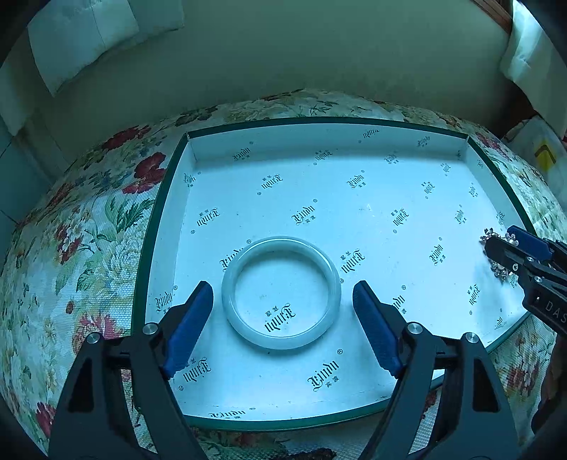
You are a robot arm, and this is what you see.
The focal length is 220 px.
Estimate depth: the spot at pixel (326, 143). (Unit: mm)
Depth: 197 mm.

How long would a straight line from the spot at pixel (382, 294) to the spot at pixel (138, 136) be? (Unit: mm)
It's about 407 mm.

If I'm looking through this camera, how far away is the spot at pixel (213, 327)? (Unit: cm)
Somewhere near 11.5 cm.

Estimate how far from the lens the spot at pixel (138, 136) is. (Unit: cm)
The camera is 29.1 cm from the spot at pixel (138, 136).

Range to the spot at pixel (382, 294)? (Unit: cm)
The depth is 12.4 cm.

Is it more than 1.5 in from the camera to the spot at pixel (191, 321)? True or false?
True

